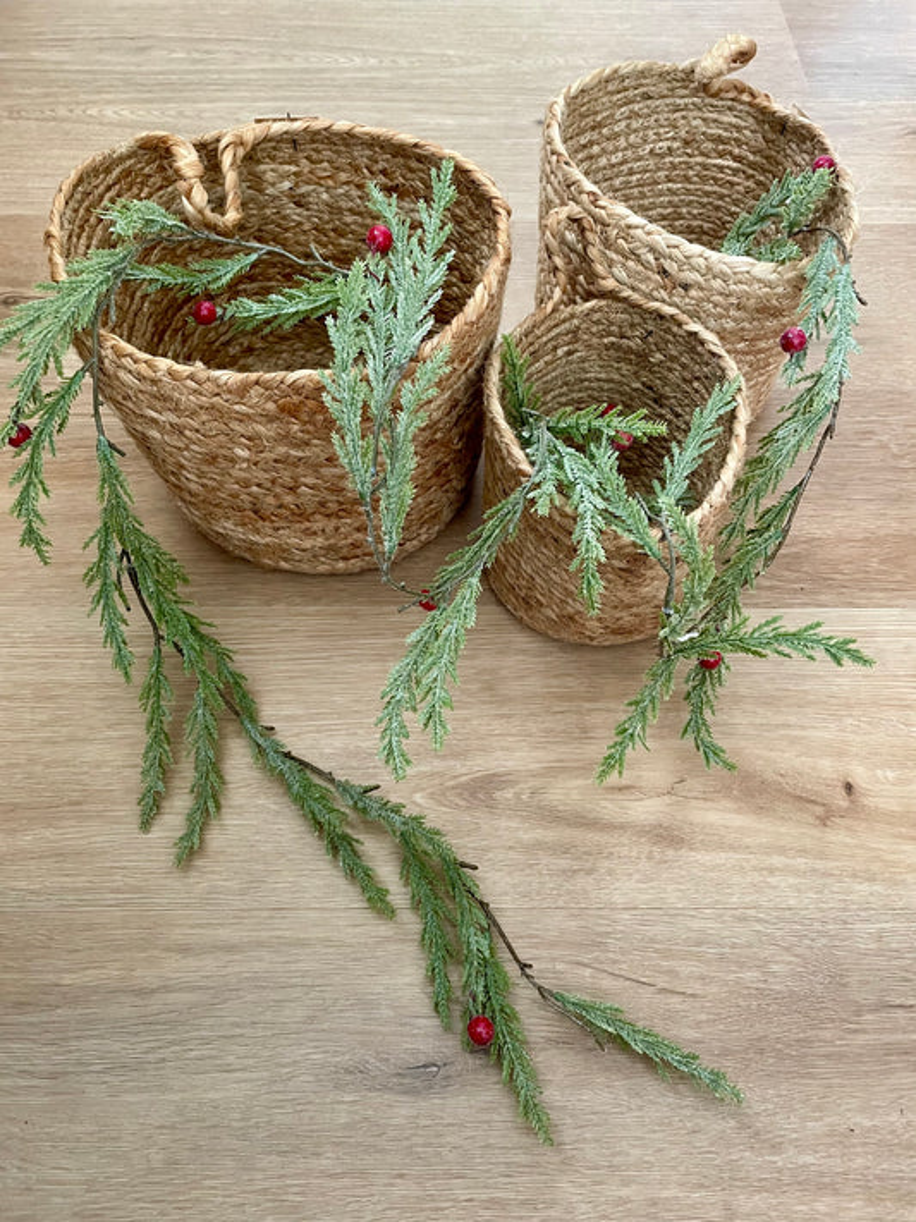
How far away does the cedar sprig at (332, 812) sit from the point where this was shot?
111 centimetres
The cedar sprig at (332, 812) — how wide is it in reality?
13 centimetres
